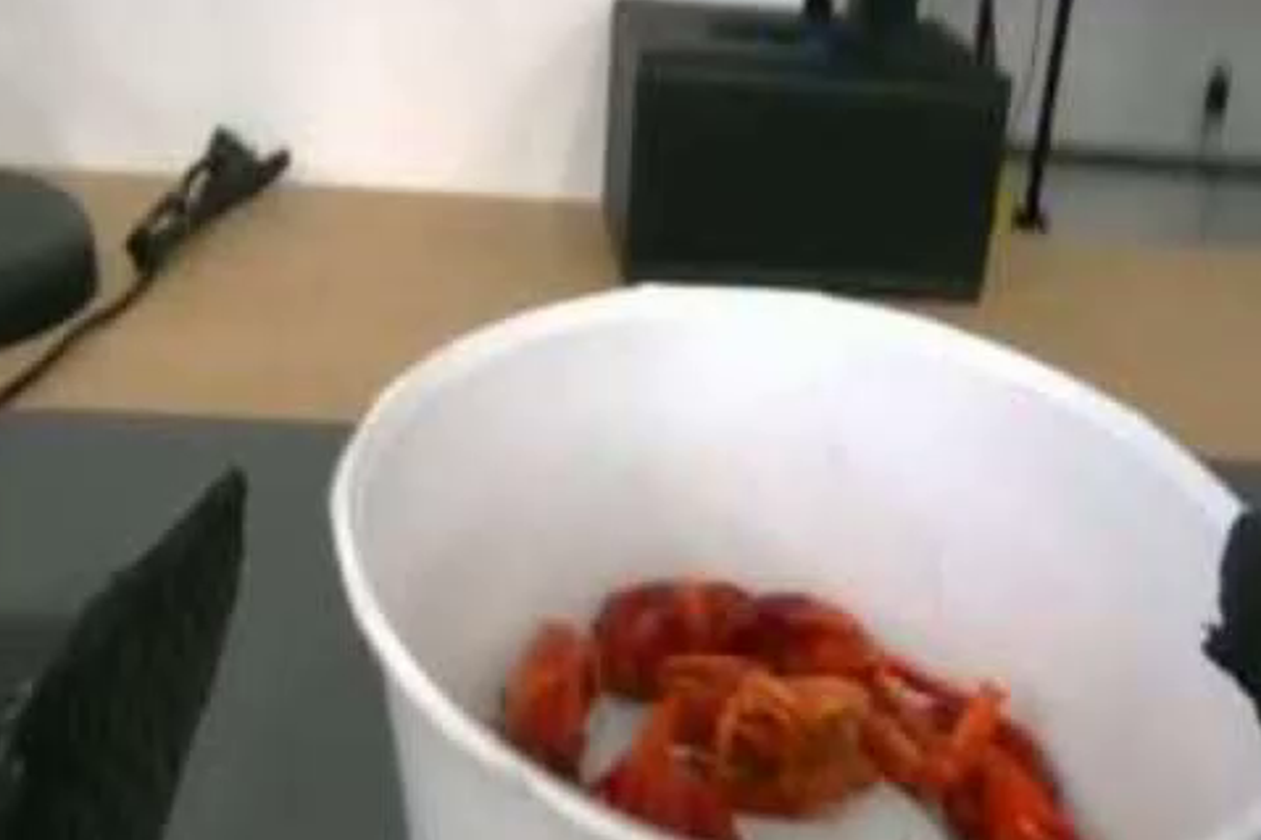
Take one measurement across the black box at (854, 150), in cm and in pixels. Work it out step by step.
Physical size: about 20.5 cm
Opposite edges: (610, 135), (1001, 160)
Apparent size = sqrt((1001 - 610)^2 + (160 - 135)^2) = 392 px
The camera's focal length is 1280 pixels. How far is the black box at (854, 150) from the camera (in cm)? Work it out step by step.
Distance = focal length * physical size / apparent size = 1280 * 20.5 / 392 = 66.9 cm
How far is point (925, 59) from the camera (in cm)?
68.9
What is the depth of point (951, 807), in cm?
35.6
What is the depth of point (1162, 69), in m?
3.002
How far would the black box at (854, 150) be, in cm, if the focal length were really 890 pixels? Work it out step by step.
Distance = focal length * physical size / apparent size = 890 * 20.5 / 392 = 46.5 cm
